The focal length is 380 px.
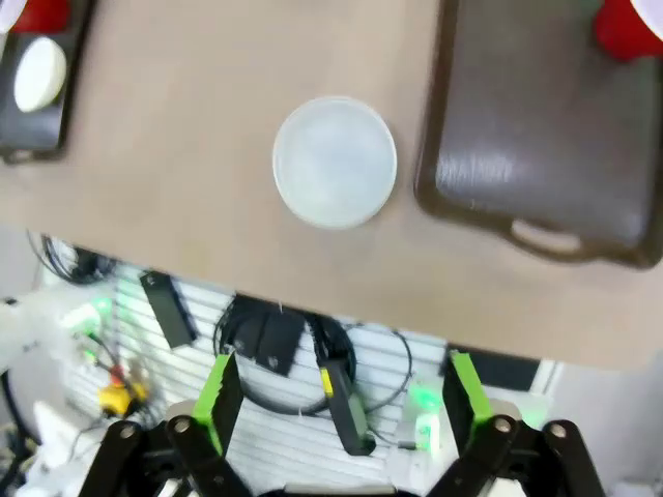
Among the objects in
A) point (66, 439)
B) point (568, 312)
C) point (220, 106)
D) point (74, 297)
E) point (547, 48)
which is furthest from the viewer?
point (66, 439)

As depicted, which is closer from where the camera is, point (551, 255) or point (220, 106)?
point (551, 255)

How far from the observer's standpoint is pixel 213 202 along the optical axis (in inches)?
16.29

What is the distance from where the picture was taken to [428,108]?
318mm

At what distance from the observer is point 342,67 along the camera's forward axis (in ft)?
1.157

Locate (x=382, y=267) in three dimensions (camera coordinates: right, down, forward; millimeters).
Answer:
(52, 11, 385)

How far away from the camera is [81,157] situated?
0.450m

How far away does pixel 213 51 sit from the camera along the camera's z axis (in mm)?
378

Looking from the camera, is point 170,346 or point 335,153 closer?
point 335,153

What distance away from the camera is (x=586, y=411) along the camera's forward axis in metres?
1.215

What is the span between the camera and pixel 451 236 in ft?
1.194

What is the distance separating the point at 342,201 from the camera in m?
0.377

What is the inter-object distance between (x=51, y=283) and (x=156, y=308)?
322mm

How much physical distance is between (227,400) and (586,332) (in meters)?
0.399

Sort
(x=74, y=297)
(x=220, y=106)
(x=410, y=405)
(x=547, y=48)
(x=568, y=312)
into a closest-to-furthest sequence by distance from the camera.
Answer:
(x=547, y=48) < (x=568, y=312) < (x=220, y=106) < (x=410, y=405) < (x=74, y=297)

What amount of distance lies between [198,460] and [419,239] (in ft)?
1.077

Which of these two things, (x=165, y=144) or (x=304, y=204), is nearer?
(x=304, y=204)

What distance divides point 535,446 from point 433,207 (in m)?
0.273

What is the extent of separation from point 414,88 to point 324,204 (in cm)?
14.9

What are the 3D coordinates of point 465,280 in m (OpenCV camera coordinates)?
(0.136, 0.024, 0.369)

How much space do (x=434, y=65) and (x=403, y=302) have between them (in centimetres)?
23.9

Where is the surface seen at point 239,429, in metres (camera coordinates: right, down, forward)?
(-0.178, 0.331, 0.653)

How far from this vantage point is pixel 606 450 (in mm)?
1220
